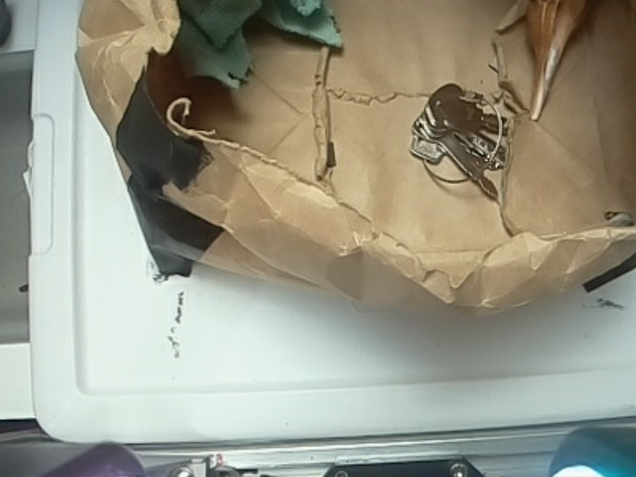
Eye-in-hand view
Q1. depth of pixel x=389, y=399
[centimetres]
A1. 27.3

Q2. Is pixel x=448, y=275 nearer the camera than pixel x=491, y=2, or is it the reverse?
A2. pixel x=448, y=275

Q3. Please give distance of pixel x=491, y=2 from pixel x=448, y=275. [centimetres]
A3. 21.8

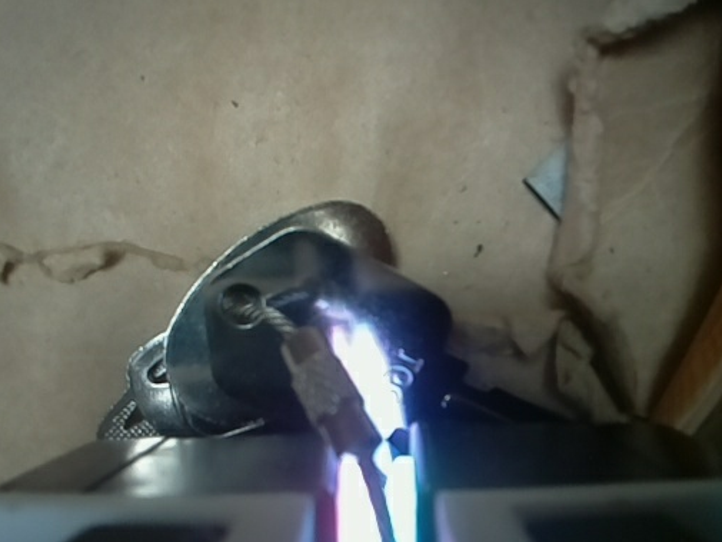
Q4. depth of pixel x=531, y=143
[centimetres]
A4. 6.2

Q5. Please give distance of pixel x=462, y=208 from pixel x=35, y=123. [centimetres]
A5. 6.1

